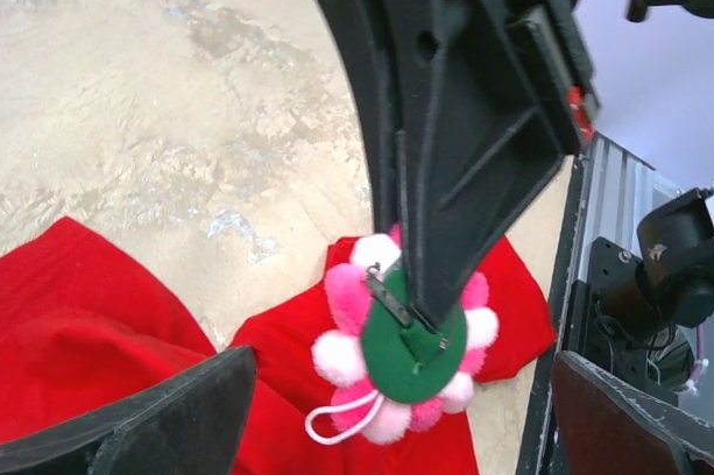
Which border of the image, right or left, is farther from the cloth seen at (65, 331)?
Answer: Right
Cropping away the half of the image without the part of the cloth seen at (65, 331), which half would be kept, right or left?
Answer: Left
